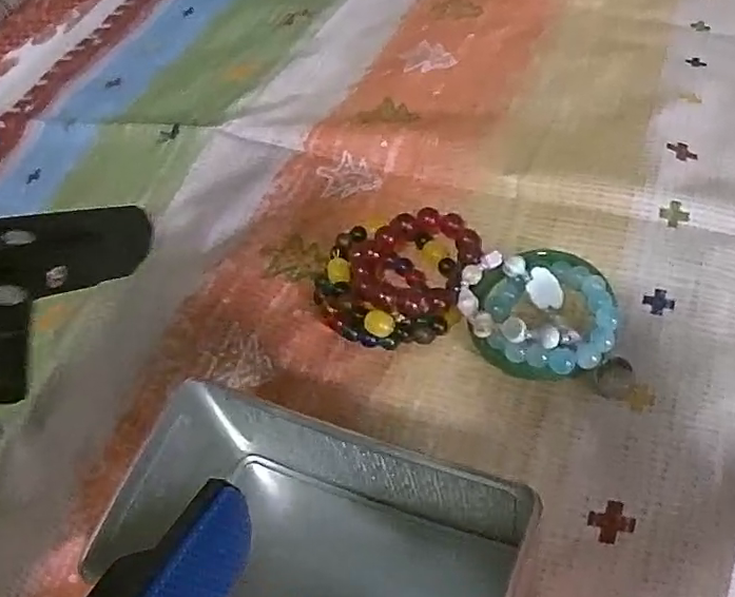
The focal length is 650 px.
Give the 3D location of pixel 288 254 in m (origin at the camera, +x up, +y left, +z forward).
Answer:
(0.024, 0.044, 0.358)

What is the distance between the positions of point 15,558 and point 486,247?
29.2cm

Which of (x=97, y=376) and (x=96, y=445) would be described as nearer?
(x=96, y=445)

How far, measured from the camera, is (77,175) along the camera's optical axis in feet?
1.469

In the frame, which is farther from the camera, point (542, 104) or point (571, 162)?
point (542, 104)

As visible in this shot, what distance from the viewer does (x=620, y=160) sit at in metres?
0.352

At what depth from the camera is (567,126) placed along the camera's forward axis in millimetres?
380

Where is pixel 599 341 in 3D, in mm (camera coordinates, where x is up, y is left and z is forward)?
(-19, -102, 275)

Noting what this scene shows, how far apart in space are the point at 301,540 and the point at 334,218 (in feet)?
0.607

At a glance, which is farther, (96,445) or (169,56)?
(169,56)

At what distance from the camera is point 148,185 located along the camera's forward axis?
0.418 meters

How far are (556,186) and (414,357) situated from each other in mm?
130

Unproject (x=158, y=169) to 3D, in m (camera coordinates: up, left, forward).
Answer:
(0.087, 0.146, 0.424)

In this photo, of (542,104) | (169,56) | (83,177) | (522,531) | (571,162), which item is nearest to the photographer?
(522,531)

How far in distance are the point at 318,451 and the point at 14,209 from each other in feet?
1.150

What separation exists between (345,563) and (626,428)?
0.134 m

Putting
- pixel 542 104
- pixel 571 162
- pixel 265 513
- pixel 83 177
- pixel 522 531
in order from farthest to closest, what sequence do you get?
pixel 83 177 > pixel 542 104 > pixel 571 162 > pixel 265 513 > pixel 522 531

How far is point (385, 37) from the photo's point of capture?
1.561ft

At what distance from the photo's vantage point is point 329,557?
0.825 feet

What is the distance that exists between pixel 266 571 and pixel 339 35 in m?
0.399

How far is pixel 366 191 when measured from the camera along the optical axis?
38.0 centimetres

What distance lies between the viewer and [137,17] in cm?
60.0

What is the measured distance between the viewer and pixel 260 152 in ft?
1.347
